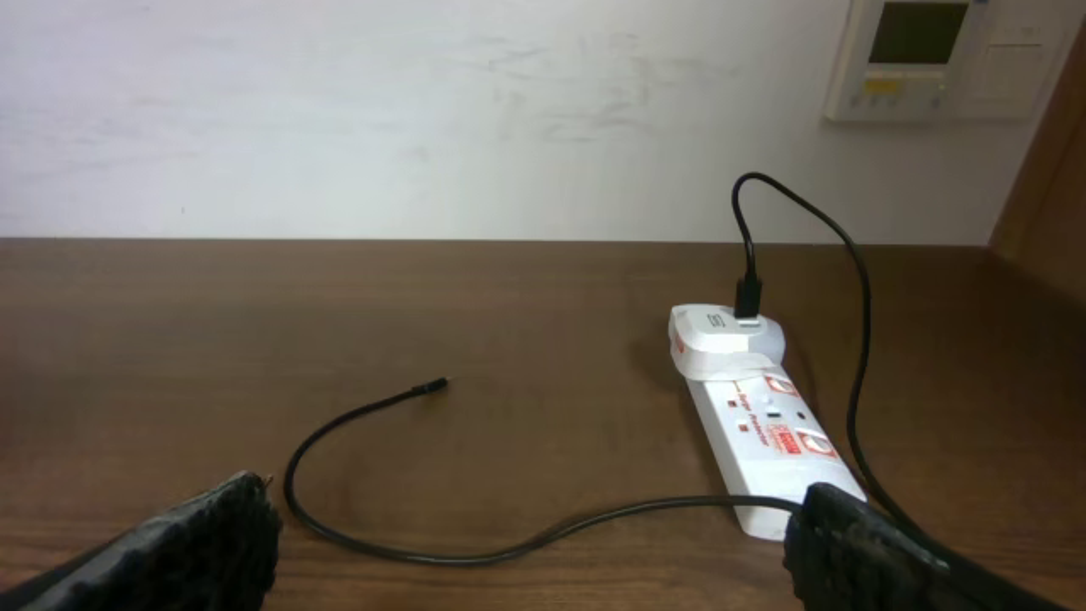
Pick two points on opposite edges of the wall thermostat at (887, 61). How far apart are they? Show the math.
True size ~ 13.1 cm
Edge pixels: (837, 61), (964, 61)
Apparent size = 964 - 837 = 127 px
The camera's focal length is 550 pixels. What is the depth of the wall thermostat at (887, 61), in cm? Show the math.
Distance = focal length * true size / apparent size = 550 * 13.1 / 127 = 56.7 cm
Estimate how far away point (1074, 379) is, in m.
0.423
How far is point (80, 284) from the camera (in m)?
0.519
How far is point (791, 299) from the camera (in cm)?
52.7
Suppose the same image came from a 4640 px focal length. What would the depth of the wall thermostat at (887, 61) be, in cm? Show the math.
Distance = focal length * true size / apparent size = 4640 * 13.1 / 127 = 478.6 cm
